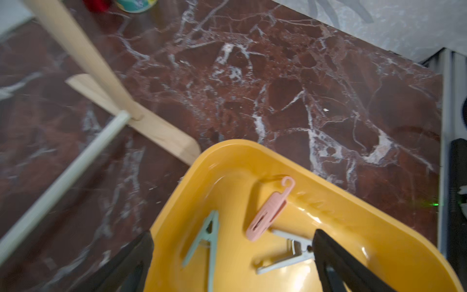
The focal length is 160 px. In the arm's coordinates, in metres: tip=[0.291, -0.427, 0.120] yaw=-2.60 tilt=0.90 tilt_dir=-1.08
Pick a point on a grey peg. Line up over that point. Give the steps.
Grey peg: at (288, 263)
Going straight down, the gripper lands at: (227, 231)
Offset right in the picture: about 0.065 m
Offset up in the picture: about -0.028 m
Picture right, in the arm's axes = (cos(yaw), sin(yaw)) = (cos(-2.60), sin(-2.60)) = (-0.857, -0.516)
Picture up, in the arm's axes = (-sin(yaw), cos(yaw)) = (0.516, -0.857)
Move = offset right * picture right + offset up * picture up = 0.065 * (-0.857, -0.516) + (-0.028) * (0.516, -0.857) = (-0.070, -0.010) m
Goal = tip + move = (0.291, -0.427) + (-0.070, -0.010) = (0.221, -0.437) m
Distance to move = sqrt((-0.070)^2 + (-0.010)^2) = 0.071 m
Already lined up (within 0.02 m)? 0.071 >= 0.02, so no
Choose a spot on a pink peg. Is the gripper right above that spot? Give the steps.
Pink peg: at (270, 210)
Going straight down, the gripper lands at: (227, 231)
Offset right in the picture: about 0.046 m
Offset up in the picture: about 0.020 m
Picture right, in the arm's axes = (cos(yaw), sin(yaw)) = (cos(-2.60), sin(-2.60)) = (-0.857, -0.516)
Picture up, in the arm's axes = (-sin(yaw), cos(yaw)) = (0.516, -0.857)
Move = offset right * picture right + offset up * picture up = 0.046 * (-0.857, -0.516) + 0.020 * (0.516, -0.857) = (-0.029, -0.041) m
Goal = tip + move = (0.291, -0.427) + (-0.029, -0.041) = (0.262, -0.468) m
Distance to move = sqrt((-0.029)^2 + (-0.041)^2) = 0.050 m
Lined up (within 0.02 m)? 0.050 >= 0.02, so no
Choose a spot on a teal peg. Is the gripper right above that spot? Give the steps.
Teal peg: at (212, 247)
Going straight down, the gripper lands at: (227, 231)
Offset right in the picture: about -0.015 m
Offset up in the picture: about -0.014 m
Picture right, in the arm's axes = (cos(yaw), sin(yaw)) = (cos(-2.60), sin(-2.60)) = (-0.857, -0.516)
Picture up, in the arm's axes = (-sin(yaw), cos(yaw)) = (0.516, -0.857)
Move = offset right * picture right + offset up * picture up = -0.015 * (-0.857, -0.516) + (-0.014) * (0.516, -0.857) = (0.006, 0.020) m
Goal = tip + move = (0.291, -0.427) + (0.006, 0.020) = (0.297, -0.407) m
Distance to move = sqrt(0.006^2 + 0.020^2) = 0.021 m
Lined up (within 0.02 m)? 0.021 >= 0.02, so no
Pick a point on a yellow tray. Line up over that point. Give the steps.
Yellow tray: at (379, 253)
Going straight down, the gripper lands at: (227, 231)
Offset right in the picture: about 0.167 m
Offset up in the picture: about -0.021 m
Picture right, in the arm's axes = (cos(yaw), sin(yaw)) = (cos(-2.60), sin(-2.60)) = (-0.857, -0.516)
Picture up, in the arm's axes = (-sin(yaw), cos(yaw)) = (0.516, -0.857)
Move = offset right * picture right + offset up * picture up = 0.167 * (-0.857, -0.516) + (-0.021) * (0.516, -0.857) = (-0.154, -0.068) m
Goal = tip + move = (0.291, -0.427) + (-0.154, -0.068) = (0.137, -0.495) m
Distance to move = sqrt((-0.154)^2 + (-0.068)^2) = 0.168 m
Already lined up (within 0.02 m)? 0.168 >= 0.02, so no
